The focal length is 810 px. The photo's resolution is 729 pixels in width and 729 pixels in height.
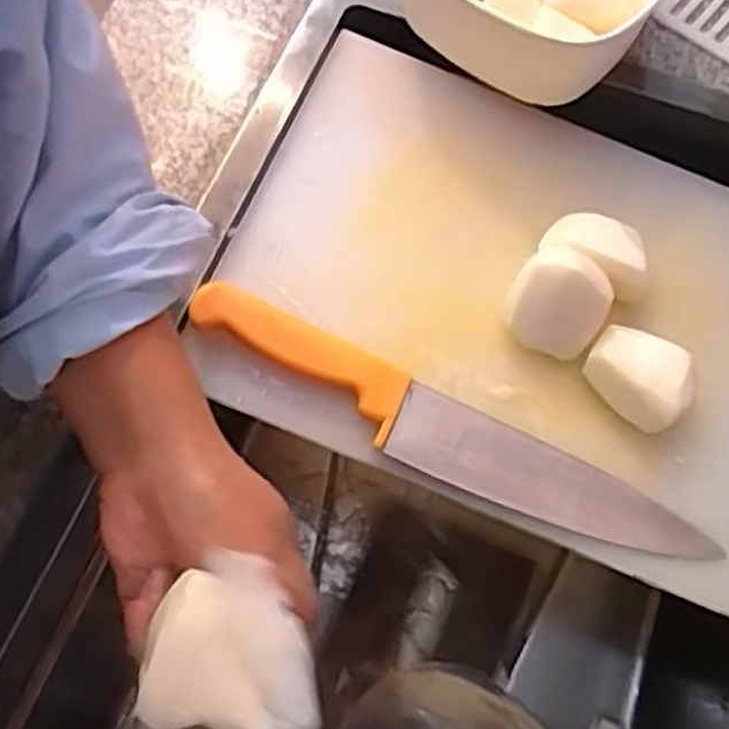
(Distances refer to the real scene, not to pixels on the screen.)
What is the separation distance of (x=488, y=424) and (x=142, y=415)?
20.2 centimetres

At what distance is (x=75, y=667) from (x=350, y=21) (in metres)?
0.461

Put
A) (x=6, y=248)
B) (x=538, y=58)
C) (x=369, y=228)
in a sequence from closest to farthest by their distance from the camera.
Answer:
(x=6, y=248) < (x=538, y=58) < (x=369, y=228)

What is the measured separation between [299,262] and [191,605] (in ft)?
0.774

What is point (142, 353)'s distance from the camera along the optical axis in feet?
1.036

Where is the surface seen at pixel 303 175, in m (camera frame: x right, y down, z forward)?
(-0.037, -0.115, 0.479)

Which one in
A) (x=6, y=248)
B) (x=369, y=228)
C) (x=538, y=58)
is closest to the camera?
(x=6, y=248)

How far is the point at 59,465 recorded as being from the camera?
1.334 feet

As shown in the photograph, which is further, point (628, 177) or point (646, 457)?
point (628, 177)

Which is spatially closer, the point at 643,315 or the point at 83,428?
the point at 83,428

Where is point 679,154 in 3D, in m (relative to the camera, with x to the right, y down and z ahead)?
(0.202, -0.135, 0.503)

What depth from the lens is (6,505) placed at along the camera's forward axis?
0.403 m

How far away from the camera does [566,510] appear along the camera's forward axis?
435 millimetres

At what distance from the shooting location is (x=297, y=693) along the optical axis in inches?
11.13

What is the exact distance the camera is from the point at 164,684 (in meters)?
0.270

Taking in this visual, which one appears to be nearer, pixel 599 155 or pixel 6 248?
pixel 6 248

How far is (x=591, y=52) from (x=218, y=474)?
294 mm

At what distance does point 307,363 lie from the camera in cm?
43.1

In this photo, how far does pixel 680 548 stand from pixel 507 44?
29.0cm

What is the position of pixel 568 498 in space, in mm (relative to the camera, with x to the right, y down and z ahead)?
(108, 69, 437)

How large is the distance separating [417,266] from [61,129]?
0.783 feet

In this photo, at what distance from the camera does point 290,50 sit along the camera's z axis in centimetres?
49.7

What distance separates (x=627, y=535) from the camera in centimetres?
43.3
